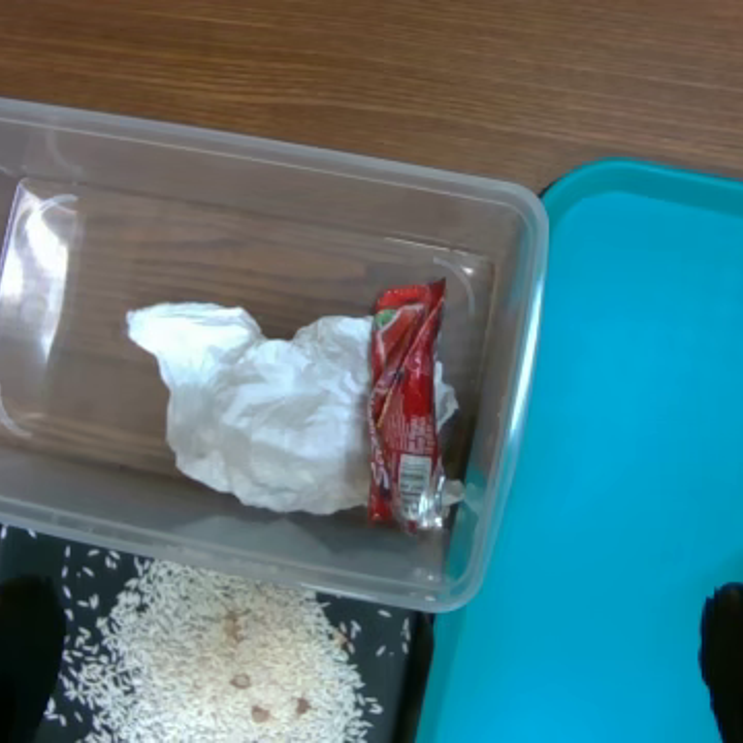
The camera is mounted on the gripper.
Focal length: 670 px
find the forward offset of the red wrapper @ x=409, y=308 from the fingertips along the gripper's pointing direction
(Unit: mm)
Still 267 mm.

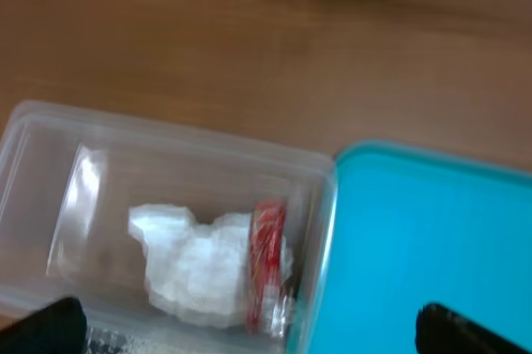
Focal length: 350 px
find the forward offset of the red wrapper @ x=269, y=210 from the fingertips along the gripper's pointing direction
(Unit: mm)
Still 260 mm.

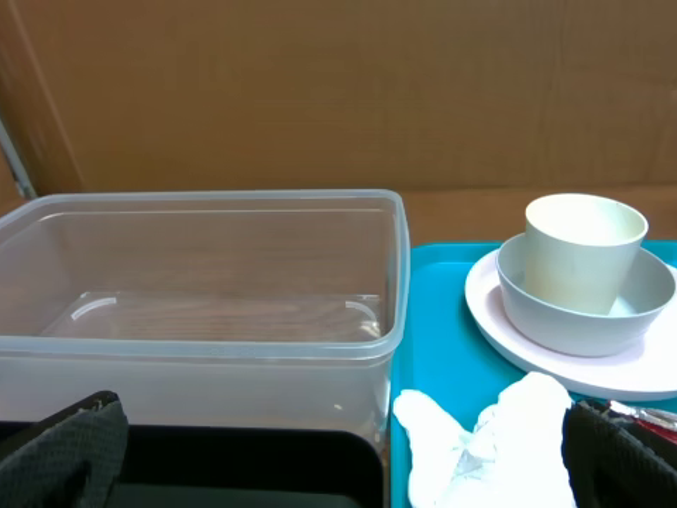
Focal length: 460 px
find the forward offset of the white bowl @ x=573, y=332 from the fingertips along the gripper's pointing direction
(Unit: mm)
Still 178 mm.

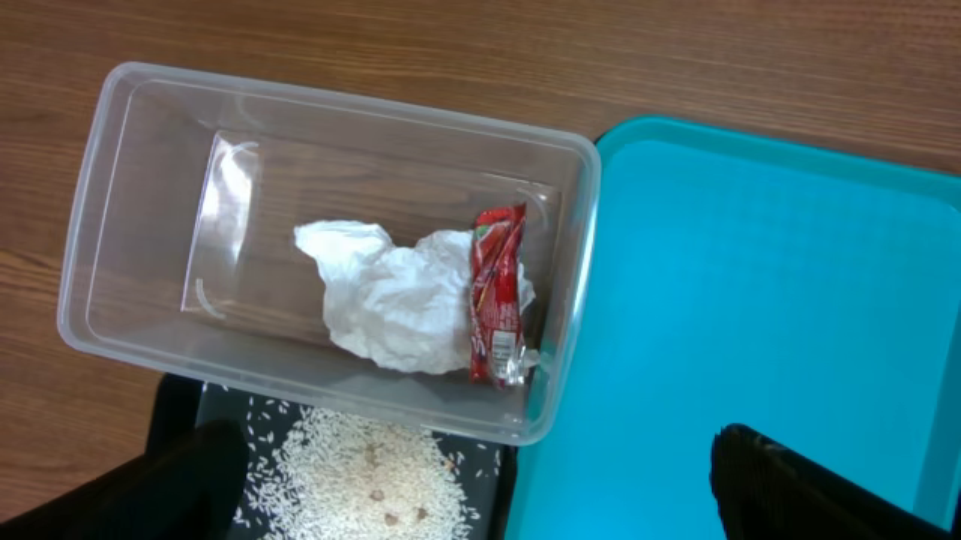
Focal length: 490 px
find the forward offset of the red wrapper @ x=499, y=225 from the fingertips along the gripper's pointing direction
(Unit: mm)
Still 268 mm.

